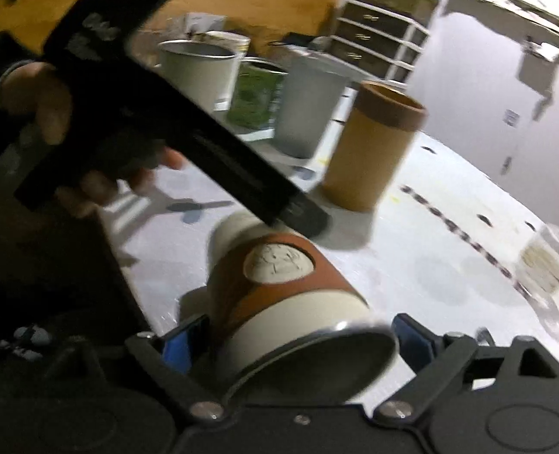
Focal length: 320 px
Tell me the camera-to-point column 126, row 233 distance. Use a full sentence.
Seen from the camera, point column 126, row 233 lies at a depth of 227 millimetres.
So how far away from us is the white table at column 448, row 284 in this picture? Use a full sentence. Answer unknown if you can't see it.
From the lens, the white table at column 448, row 284 is about 278 millimetres away.
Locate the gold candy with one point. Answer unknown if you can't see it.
unknown
